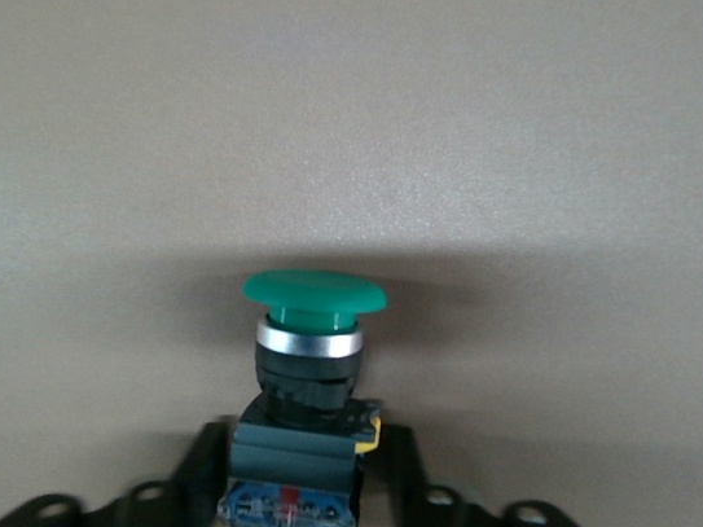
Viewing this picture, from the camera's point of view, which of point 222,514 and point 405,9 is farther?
point 405,9

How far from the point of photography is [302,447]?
0.411 feet

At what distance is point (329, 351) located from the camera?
0.409ft

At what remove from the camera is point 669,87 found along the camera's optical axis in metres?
0.145

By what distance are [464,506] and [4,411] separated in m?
0.153

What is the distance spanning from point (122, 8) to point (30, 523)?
14.8 cm

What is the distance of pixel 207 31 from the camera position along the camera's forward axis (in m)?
0.157

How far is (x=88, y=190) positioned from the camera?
162 millimetres

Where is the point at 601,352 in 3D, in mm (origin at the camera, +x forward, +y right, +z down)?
(148, 74, 26)

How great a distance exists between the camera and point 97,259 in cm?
16.2

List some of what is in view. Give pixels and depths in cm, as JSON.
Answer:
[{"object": "green-capped button", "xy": [312, 346], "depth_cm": 12.4}]

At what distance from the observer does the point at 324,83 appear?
15.4cm

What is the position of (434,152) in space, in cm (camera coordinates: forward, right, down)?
(15.1, 2.5, -3.3)

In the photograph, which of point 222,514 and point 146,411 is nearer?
point 222,514

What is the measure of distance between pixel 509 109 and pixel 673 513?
0.422ft

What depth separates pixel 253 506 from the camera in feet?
0.415

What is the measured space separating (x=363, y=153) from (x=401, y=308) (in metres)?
0.049
